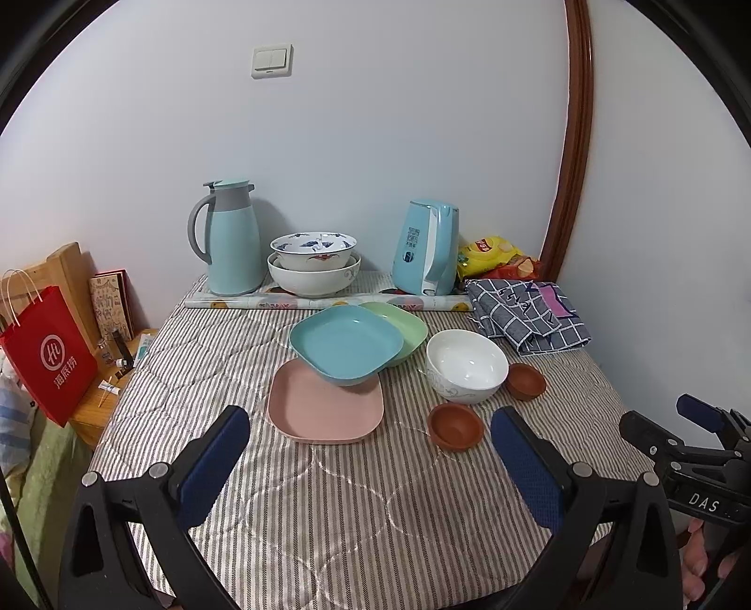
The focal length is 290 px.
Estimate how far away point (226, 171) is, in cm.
54.0
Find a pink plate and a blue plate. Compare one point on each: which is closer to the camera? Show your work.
Pink plate: pixel (311, 409), depth ≈ 35.5 cm
Blue plate: pixel (348, 344), depth ≈ 41.7 cm
Comparison: 35.5 < 41.7
Closer to the camera: pink plate
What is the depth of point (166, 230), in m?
0.581
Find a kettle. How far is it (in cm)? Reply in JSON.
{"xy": [233, 240], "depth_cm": 50.8}
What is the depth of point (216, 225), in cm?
48.4
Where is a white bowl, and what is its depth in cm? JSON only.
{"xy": [468, 367], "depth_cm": 42.6}
